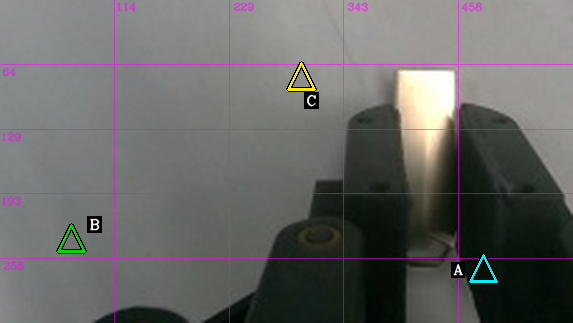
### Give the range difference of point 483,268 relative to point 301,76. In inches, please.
-1.7 inches

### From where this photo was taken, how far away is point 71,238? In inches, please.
5.0 inches

